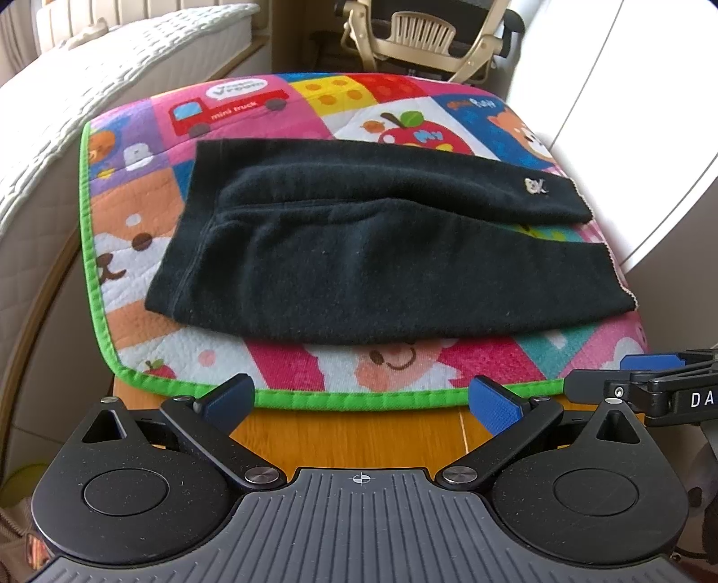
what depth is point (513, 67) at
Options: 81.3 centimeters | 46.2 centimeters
81.3 centimeters

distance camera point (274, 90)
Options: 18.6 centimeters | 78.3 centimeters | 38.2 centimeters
38.2 centimeters

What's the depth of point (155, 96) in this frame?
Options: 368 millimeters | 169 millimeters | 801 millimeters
368 millimeters

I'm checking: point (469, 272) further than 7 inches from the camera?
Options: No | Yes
Yes

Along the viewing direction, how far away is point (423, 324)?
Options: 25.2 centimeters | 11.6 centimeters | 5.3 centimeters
25.2 centimeters

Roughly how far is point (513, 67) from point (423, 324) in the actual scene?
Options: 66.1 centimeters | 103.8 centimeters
103.8 centimeters

